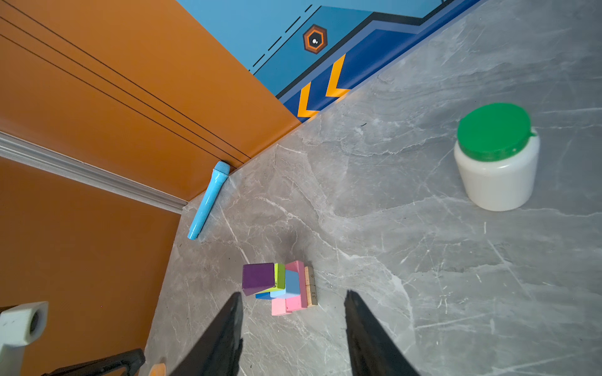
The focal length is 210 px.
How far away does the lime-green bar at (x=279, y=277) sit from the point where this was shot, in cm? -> 27.8 centimeters
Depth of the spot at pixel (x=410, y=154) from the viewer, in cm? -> 29.7 centimeters
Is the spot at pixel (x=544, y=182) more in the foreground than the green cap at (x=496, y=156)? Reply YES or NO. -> NO
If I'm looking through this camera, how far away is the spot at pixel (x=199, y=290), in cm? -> 52.7 centimeters
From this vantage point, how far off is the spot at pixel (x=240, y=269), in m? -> 0.450 meters
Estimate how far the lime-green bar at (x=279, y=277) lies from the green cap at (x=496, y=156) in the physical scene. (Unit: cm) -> 24.8 centimeters
